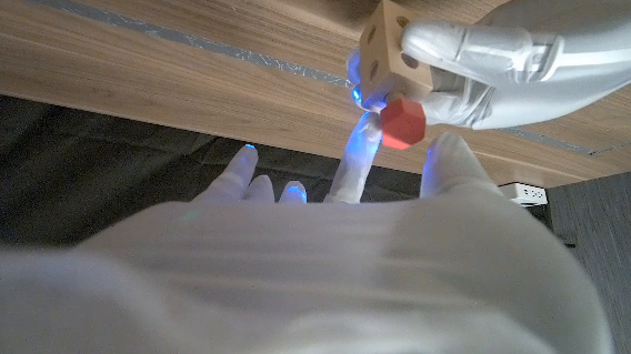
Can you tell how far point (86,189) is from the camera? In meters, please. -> 0.446 m
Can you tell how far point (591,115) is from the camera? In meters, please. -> 0.430 m
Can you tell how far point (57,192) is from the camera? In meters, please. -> 0.431 m
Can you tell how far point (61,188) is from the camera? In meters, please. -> 0.435 m
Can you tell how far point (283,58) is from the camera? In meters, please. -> 0.330 m
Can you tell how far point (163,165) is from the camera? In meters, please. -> 0.500 m
